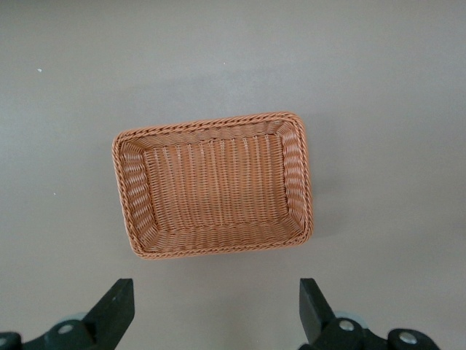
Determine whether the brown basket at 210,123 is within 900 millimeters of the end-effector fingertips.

Yes.

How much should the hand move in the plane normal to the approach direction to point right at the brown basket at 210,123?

Left by 33 millimeters / up by 128 millimeters.

